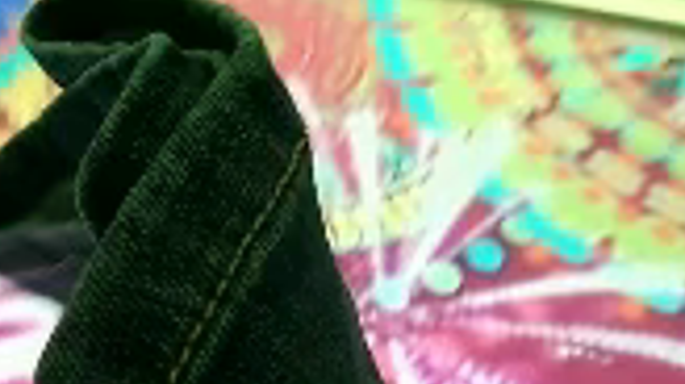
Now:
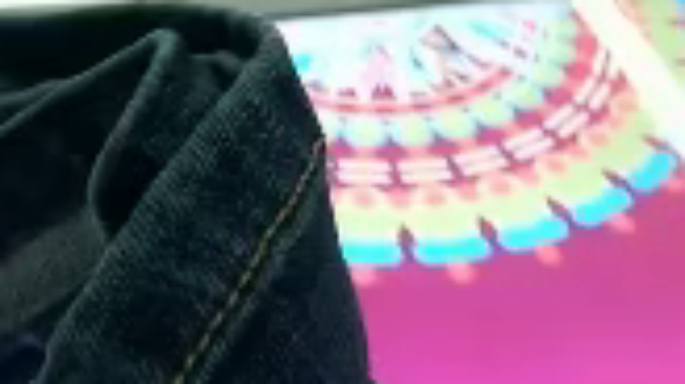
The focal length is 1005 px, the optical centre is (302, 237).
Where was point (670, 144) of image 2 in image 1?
out of view
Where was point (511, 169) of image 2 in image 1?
out of view
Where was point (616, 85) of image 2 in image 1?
out of view
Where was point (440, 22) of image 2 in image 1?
out of view
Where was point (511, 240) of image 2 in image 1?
out of view
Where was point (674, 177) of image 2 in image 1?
out of view
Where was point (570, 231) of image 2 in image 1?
out of view
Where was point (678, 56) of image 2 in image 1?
out of view
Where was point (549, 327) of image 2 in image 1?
out of view
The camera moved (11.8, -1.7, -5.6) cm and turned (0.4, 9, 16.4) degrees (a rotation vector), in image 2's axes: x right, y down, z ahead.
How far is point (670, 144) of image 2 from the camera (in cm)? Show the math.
Same point in image 1: out of view, so can't triangulate
Estimated depth ≈ 70.4 cm
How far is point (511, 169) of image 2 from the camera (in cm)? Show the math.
Same point in image 1: out of view, so can't triangulate
Estimated depth ≈ 68.7 cm
